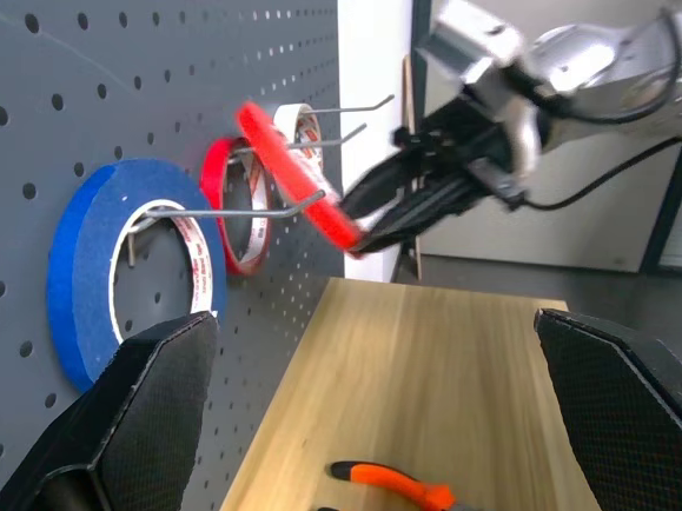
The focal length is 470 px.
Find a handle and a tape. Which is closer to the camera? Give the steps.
Handle: at (434, 499), depth ≈ 31.7 cm
Tape: at (222, 179), depth ≈ 27.3 cm
Compare the depths: 27.3 < 31.7
Closer to the camera: tape
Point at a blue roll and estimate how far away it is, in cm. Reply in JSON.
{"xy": [121, 188], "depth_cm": 19.2}
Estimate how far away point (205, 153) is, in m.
0.275
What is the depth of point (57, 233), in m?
0.173
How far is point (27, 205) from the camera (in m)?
0.162
